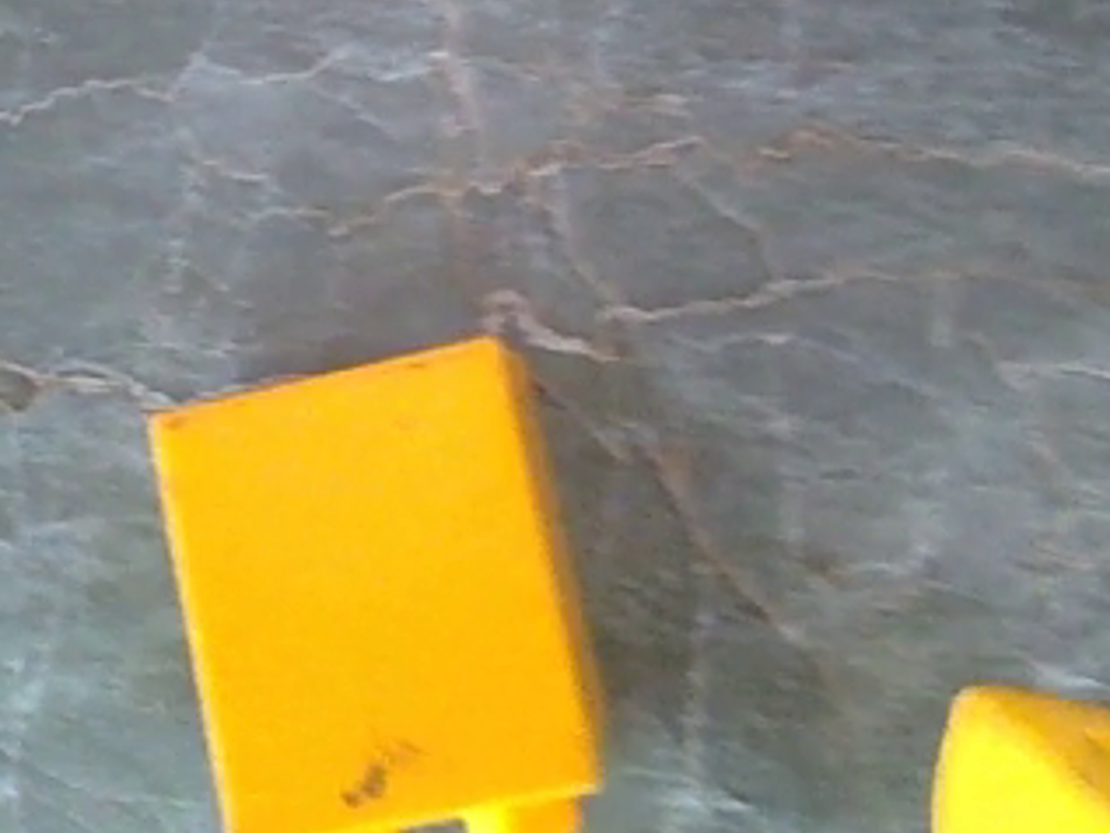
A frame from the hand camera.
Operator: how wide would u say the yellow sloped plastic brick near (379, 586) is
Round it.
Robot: It's about 3 centimetres across.
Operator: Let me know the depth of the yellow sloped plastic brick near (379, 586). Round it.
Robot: Maybe 12 centimetres.
